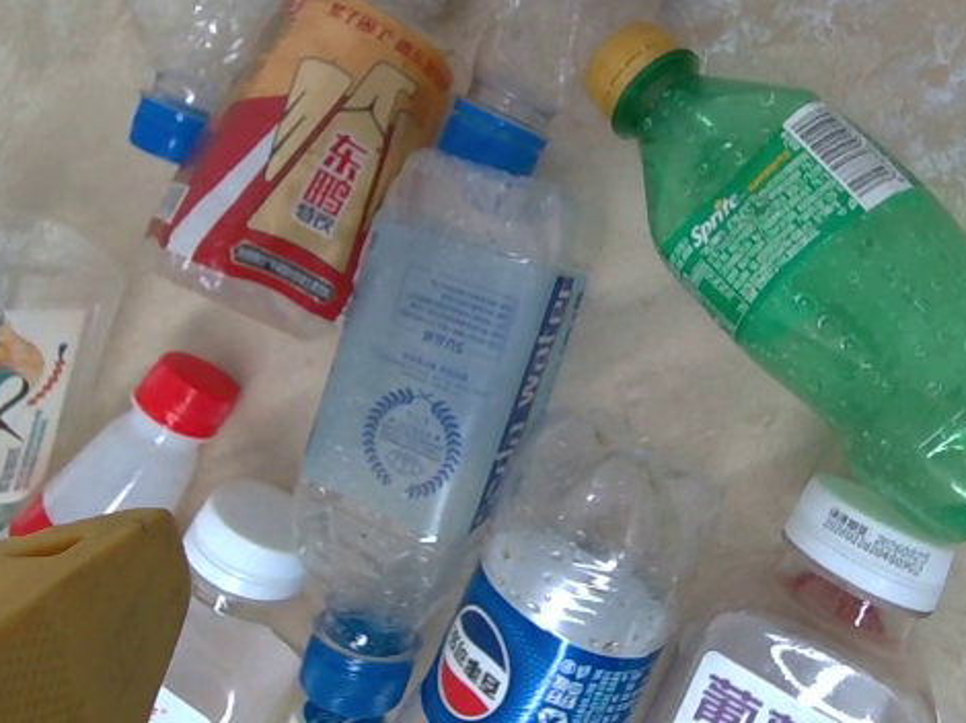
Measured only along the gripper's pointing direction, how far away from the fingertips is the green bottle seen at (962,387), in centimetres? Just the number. 7
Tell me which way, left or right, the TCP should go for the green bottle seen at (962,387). right
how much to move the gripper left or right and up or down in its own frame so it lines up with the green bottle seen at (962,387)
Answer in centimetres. right: 8 / down: 3
